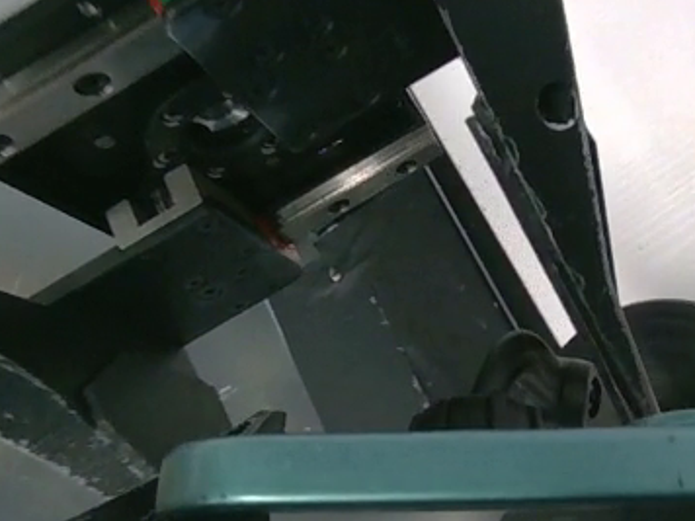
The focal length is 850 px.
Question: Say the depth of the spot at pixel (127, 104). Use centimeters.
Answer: roughly 17.5 cm

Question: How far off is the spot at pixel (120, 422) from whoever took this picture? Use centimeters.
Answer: roughly 18.4 cm

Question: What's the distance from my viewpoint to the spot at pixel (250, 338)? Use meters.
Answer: roughly 0.547 m

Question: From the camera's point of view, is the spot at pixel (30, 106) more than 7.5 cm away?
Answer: yes

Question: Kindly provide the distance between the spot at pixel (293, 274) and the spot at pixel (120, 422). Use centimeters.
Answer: roughly 6.0 cm

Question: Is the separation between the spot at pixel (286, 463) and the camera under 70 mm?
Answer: no

